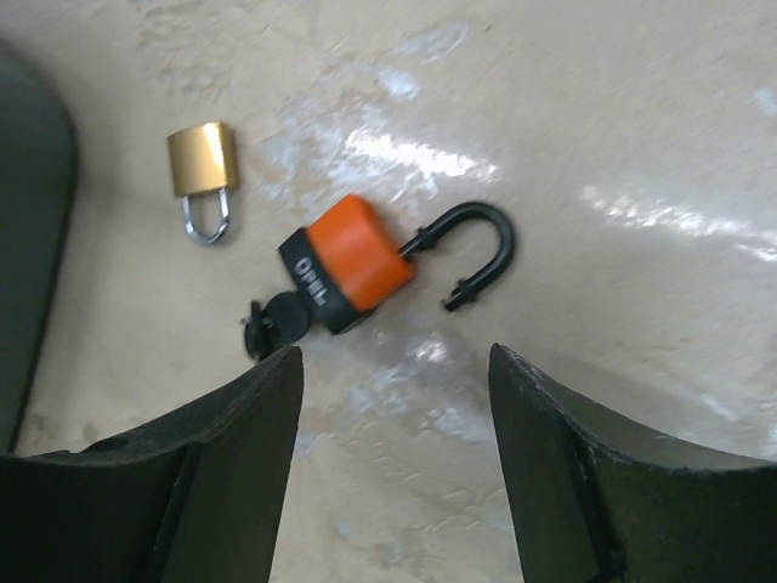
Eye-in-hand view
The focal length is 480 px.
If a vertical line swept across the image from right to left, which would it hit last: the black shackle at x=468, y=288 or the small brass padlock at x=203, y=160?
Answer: the small brass padlock
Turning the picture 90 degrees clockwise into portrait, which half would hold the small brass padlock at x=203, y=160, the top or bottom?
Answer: top
